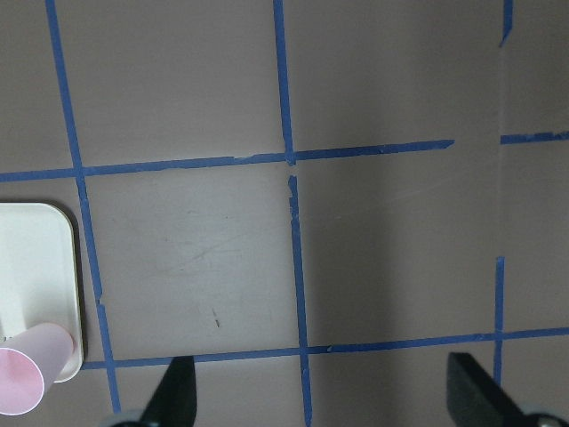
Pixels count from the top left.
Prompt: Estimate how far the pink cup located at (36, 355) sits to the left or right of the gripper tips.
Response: Left 27.5 cm.

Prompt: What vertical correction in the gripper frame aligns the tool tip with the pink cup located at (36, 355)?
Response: Down 11.8 cm.

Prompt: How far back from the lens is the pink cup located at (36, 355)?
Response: About 42.8 cm.

